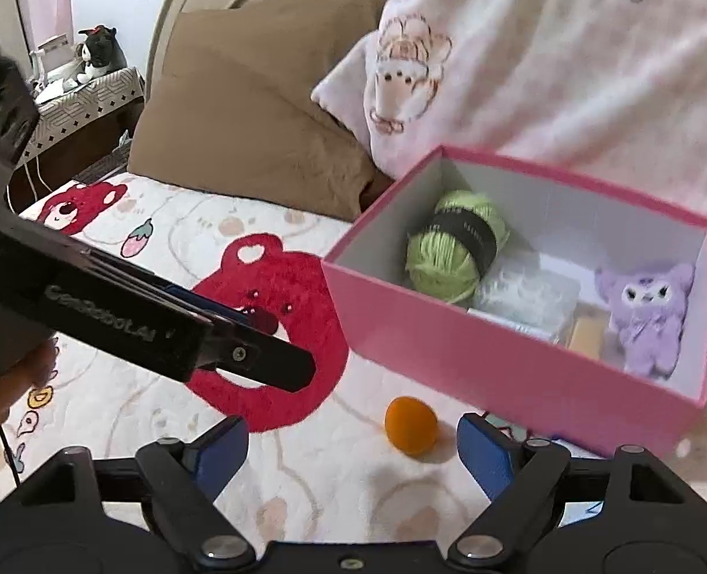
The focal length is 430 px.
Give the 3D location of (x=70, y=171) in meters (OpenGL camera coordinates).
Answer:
(-0.969, 0.422, -1.223)

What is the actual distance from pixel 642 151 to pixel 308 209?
40.2cm

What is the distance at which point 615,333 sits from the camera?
334 millimetres

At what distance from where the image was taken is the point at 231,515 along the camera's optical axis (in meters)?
0.28

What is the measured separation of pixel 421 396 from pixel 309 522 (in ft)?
0.45

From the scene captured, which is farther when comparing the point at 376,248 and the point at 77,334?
the point at 376,248

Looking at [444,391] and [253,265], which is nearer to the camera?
[444,391]

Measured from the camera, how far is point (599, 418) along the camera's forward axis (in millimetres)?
244

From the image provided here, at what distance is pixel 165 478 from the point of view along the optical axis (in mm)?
71

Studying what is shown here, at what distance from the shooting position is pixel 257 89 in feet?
1.90

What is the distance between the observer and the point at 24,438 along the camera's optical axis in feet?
1.11

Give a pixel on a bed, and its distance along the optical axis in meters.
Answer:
(356, 479), 0.302 meters

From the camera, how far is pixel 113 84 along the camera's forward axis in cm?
121.0

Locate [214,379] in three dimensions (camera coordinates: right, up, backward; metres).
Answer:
(-0.132, -0.086, -0.390)

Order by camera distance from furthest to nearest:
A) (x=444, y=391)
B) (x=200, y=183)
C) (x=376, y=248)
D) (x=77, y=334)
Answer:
(x=200, y=183)
(x=376, y=248)
(x=444, y=391)
(x=77, y=334)

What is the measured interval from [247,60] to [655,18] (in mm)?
548

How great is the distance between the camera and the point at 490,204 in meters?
0.40

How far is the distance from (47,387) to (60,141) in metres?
1.15
